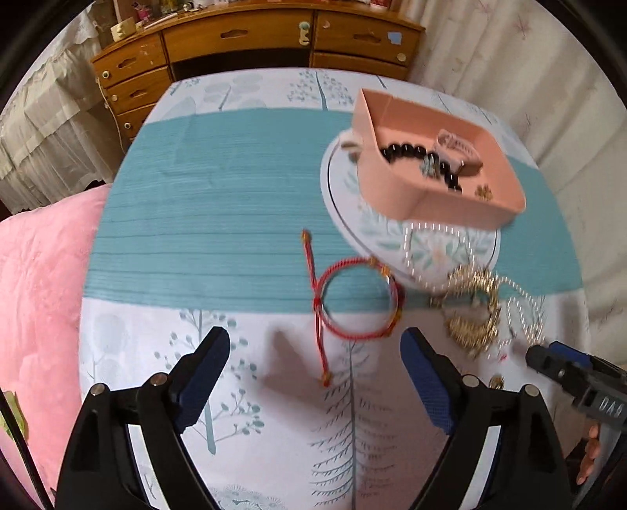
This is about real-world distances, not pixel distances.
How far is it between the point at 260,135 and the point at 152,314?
19.4 cm

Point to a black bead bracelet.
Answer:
[408, 151]

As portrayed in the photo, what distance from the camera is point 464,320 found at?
0.550 feet

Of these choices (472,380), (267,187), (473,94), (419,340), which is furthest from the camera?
(473,94)

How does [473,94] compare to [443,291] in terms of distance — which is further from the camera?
[473,94]

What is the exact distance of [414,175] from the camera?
213 millimetres

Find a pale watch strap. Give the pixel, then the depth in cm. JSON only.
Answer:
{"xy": [456, 143], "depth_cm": 22.9}

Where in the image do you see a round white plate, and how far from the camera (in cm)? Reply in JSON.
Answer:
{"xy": [341, 203], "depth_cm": 19.5}

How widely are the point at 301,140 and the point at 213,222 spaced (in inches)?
4.72

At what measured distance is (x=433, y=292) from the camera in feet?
0.570

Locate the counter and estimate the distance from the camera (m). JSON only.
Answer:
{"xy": [234, 203], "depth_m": 0.187}

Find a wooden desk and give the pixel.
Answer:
(242, 40)

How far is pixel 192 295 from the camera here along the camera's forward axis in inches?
6.25

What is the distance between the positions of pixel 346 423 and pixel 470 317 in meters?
0.132

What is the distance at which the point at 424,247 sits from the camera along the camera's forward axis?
0.188 meters

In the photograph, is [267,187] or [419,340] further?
[267,187]

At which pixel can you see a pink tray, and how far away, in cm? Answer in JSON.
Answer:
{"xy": [396, 191], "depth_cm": 16.4}

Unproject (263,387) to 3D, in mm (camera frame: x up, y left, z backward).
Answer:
(-80, 32, -142)

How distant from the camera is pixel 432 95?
296 mm

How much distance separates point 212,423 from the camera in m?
0.129

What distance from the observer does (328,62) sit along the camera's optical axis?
587 mm

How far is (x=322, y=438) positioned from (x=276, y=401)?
0.041m

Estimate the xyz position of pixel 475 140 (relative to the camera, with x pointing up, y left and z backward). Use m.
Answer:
(0.158, -0.205, -0.221)
